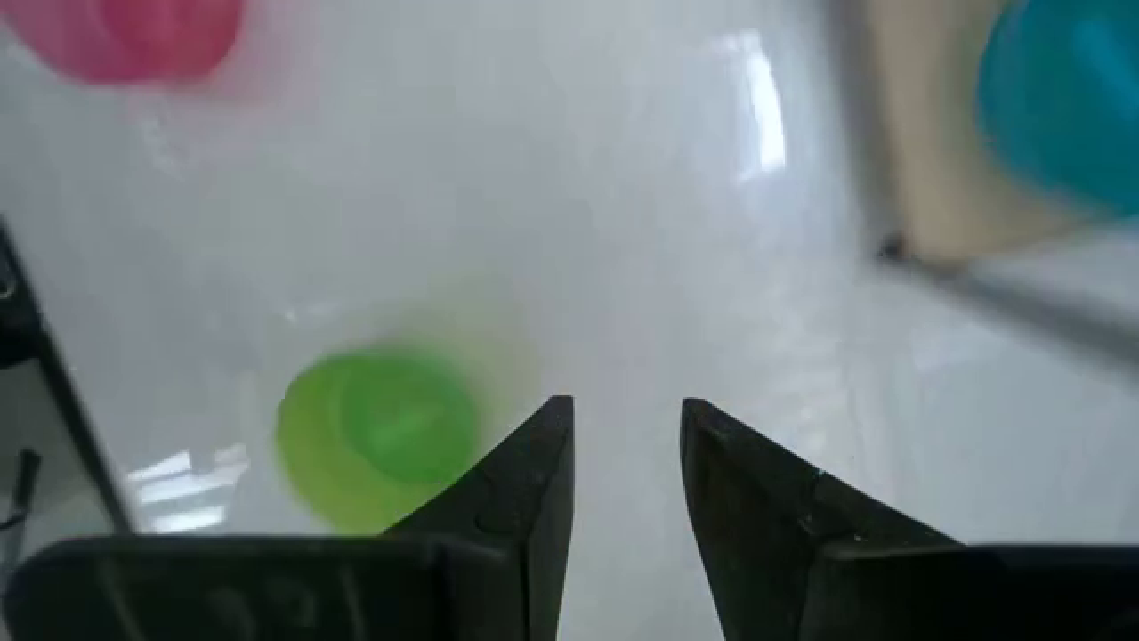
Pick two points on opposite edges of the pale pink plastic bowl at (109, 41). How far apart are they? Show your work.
Actual size ≈ 12.2 cm
Edges: (25, 41), (234, 41)
Apparent size = 234 − 25 = 209 px
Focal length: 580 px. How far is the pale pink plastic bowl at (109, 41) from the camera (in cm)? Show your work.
Distance from the camera = focal length × actual size ÷ apparent size = 580 × 12.2 ÷ 209 = 33.9 cm
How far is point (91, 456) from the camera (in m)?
0.409
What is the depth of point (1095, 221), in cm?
27.6
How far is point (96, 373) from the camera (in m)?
0.391
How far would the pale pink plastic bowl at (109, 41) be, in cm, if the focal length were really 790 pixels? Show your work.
Distance from the camera = focal length × actual size ÷ apparent size = 790 × 12.2 ÷ 209 = 46.1 cm
